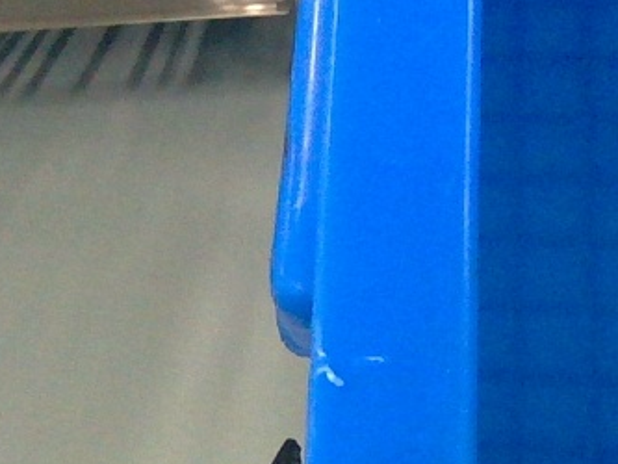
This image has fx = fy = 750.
From this vantage point, how far off is pixel (407, 119) in inches? Digits only. Answer: 2.9
Say which is more distant from the camera: pixel (455, 429) or pixel (585, 125). Answer: pixel (585, 125)
Please tell me the depth of pixel (411, 329) as seen from the camera. I need it in inches. Digits only. Answer: 2.7
